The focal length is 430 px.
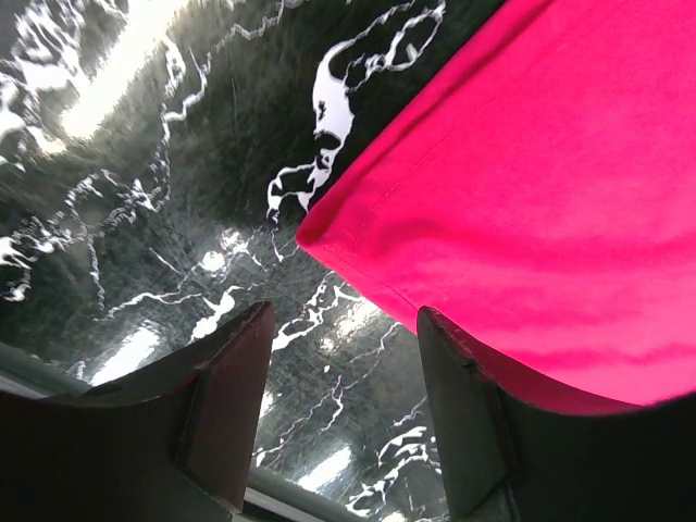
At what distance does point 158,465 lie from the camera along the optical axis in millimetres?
65

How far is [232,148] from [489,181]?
0.105 meters

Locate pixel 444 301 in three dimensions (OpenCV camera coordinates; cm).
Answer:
(4.6, 1.8, 20.4)

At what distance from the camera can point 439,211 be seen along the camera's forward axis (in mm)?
181

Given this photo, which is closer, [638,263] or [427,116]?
[427,116]

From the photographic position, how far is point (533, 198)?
18.2 cm

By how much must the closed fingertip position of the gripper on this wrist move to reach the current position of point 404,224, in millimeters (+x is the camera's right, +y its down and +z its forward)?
(25, -37, 33)

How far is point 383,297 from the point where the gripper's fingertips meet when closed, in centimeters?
5.3

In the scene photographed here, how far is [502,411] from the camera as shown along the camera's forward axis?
71mm

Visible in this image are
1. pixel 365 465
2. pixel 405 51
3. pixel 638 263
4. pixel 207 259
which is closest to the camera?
pixel 405 51

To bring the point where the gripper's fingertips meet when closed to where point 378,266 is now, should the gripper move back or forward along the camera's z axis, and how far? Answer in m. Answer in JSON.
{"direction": "forward", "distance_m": 0.041}

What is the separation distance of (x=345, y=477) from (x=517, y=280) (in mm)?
165

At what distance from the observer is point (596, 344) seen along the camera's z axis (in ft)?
0.747

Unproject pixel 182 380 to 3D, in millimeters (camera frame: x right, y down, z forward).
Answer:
(-32, 22, 82)

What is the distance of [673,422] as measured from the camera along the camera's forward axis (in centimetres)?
3.8

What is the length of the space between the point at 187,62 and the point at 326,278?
101 millimetres

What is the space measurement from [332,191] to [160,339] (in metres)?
0.107

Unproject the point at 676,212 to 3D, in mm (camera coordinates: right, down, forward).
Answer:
(149, -24, 191)

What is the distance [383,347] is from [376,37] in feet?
0.463

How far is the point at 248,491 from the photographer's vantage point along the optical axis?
26.0 centimetres

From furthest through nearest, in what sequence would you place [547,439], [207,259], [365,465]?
[365,465], [207,259], [547,439]

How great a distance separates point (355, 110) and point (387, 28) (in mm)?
30

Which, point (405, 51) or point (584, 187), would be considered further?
point (584, 187)

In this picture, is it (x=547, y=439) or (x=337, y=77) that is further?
(x=337, y=77)

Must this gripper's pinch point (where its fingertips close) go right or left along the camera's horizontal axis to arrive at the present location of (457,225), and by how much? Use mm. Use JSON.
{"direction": "right", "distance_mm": 49}

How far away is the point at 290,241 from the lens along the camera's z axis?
183 mm

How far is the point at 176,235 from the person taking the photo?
0.572ft
